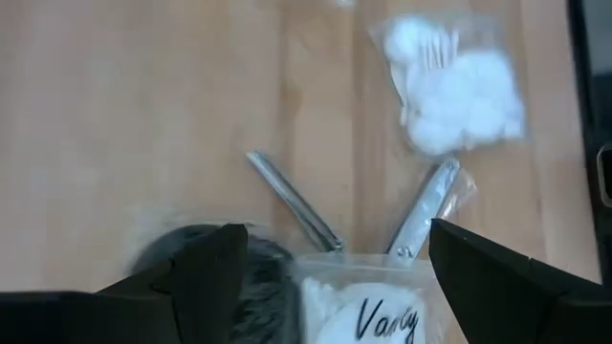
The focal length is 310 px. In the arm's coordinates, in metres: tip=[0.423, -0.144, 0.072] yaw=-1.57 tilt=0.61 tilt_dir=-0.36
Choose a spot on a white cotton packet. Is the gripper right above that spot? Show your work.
White cotton packet: at (454, 81)
Spot straight below the gripper: (297, 234)
Error right in the picture: about 0.093 m
Error up in the picture: about 0.091 m
Picture right, in the arm's axes = (cos(yaw), sin(yaw)) = (cos(-1.57), sin(-1.57)) = (0.001, -1.000)
Picture up, in the arm's axes = (-sin(yaw), cos(yaw)) = (1.000, 0.001)
Move = error right * picture right + error up * picture up = 0.093 * (0.001, -1.000) + 0.091 * (1.000, 0.001) = (0.091, -0.093) m
New position = tip + move = (0.423, -0.144) + (0.091, -0.093) = (0.514, -0.237) m
Distance to move = sqrt(0.091^2 + (-0.093)^2) = 0.130 m
Lined up (within 0.02 m)? 0.130 >= 0.02, so no
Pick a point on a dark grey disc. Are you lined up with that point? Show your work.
Dark grey disc: at (255, 286)
Spot straight below the gripper: (297, 234)
Error right in the picture: about -0.023 m
Error up in the picture: about -0.027 m
Picture right, in the arm's axes = (cos(yaw), sin(yaw)) = (cos(-1.57), sin(-1.57)) = (0.001, -1.000)
Picture up, in the arm's axes = (-sin(yaw), cos(yaw)) = (1.000, 0.001)
Move = error right * picture right + error up * picture up = -0.023 * (0.001, -1.000) + (-0.027) * (1.000, 0.001) = (-0.027, 0.023) m
New position = tip + move = (0.423, -0.144) + (-0.027, 0.023) = (0.396, -0.121) m
Distance to move = sqrt((-0.027)^2 + 0.023^2) = 0.035 m
Lined up (within 0.02 m)? 0.035 >= 0.02, so no
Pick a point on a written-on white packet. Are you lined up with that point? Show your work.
Written-on white packet: at (368, 311)
Spot straight below the gripper: (297, 234)
Error right in the picture: about 0.034 m
Error up in the picture: about -0.040 m
Picture right, in the arm's axes = (cos(yaw), sin(yaw)) = (cos(-1.57), sin(-1.57)) = (0.001, -1.000)
Picture up, in the arm's axes = (-sin(yaw), cos(yaw)) = (1.000, 0.001)
Move = error right * picture right + error up * picture up = 0.034 * (0.001, -1.000) + (-0.040) * (1.000, 0.001) = (-0.040, -0.034) m
New position = tip + move = (0.423, -0.144) + (-0.040, -0.034) = (0.383, -0.178) m
Distance to move = sqrt((-0.040)^2 + (-0.034)^2) = 0.052 m
Lined up (within 0.02 m)? 0.052 >= 0.02, so no
